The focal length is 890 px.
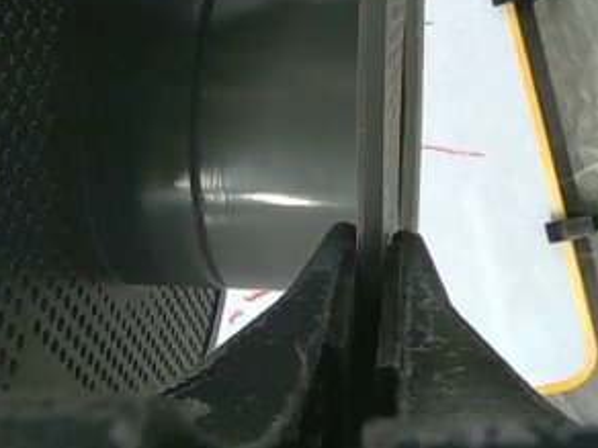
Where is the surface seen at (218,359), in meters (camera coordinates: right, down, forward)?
(-0.008, 0.014, 0.094)

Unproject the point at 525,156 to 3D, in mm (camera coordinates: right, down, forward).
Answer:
(143, -42, 541)

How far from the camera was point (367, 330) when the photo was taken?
0.349 ft

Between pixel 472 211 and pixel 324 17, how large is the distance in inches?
16.07

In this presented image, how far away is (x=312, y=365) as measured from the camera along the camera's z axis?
0.090 meters

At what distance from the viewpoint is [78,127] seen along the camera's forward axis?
0.163 metres

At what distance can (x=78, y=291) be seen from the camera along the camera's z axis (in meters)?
0.165

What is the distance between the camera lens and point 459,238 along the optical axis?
1.841ft

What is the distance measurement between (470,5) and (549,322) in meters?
0.207

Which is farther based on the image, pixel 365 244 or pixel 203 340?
pixel 203 340

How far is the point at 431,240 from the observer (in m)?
0.566

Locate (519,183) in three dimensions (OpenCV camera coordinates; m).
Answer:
(0.139, -0.026, 0.545)

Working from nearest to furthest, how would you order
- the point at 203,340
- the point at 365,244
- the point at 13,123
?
the point at 365,244
the point at 13,123
the point at 203,340

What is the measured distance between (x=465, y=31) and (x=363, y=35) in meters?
0.444

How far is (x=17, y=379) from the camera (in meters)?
0.151

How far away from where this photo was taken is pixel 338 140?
0.526 ft

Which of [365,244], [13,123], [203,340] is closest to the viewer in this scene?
[365,244]

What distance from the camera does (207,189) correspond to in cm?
16.5

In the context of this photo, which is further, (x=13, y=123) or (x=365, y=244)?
(x=13, y=123)

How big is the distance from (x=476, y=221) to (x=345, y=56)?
16.19 inches

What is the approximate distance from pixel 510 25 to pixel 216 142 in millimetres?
410
